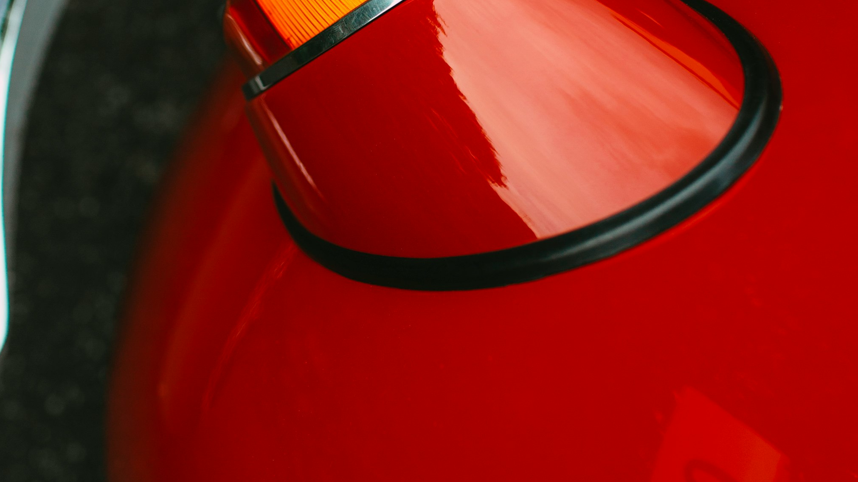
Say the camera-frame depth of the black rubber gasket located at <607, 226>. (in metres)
0.359 metres.
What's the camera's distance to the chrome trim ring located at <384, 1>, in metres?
It's roughly 0.355 metres from the lens.
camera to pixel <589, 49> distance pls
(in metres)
0.361 metres.
